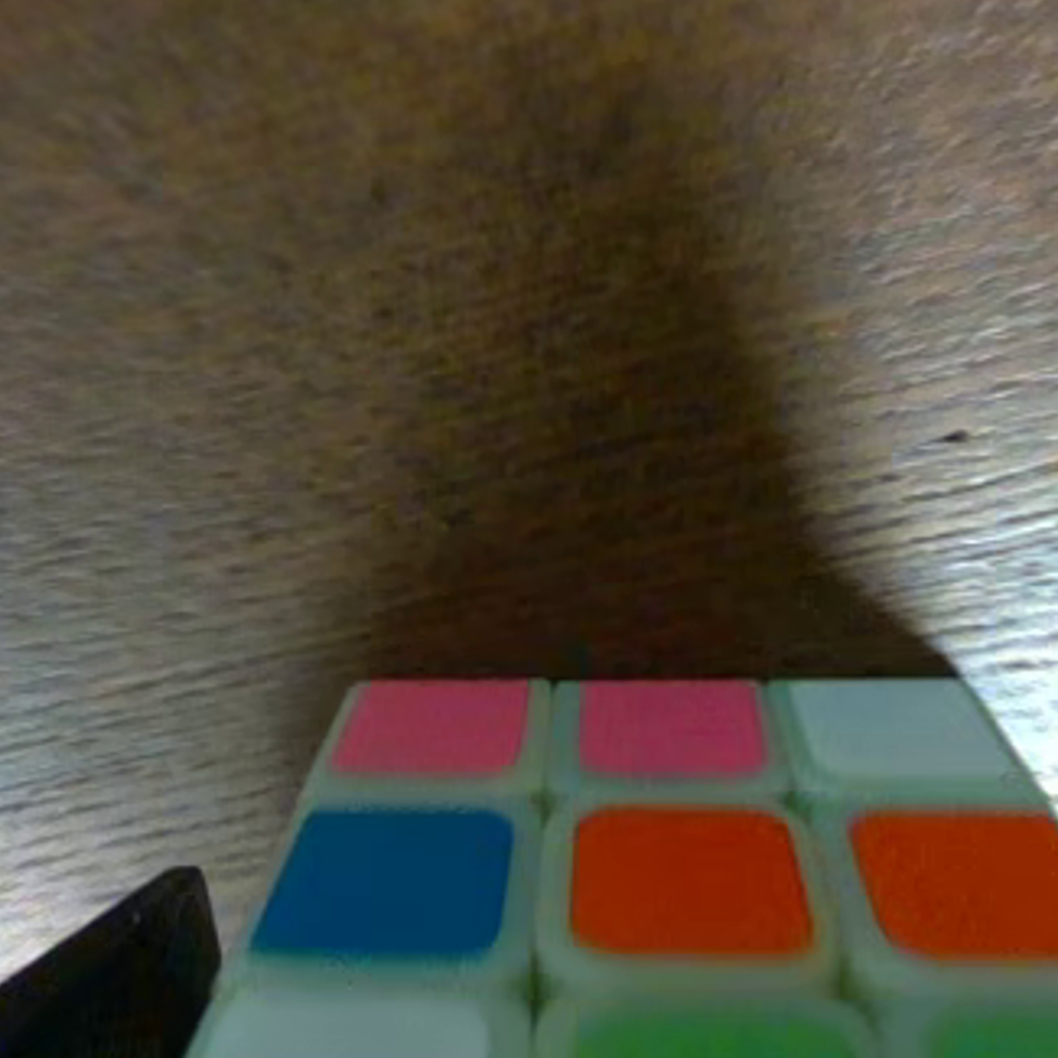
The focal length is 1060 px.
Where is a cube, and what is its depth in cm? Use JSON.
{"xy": [685, 890], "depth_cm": 6.9}
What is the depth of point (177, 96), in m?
0.080
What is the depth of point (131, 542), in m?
0.093
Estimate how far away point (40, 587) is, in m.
0.095
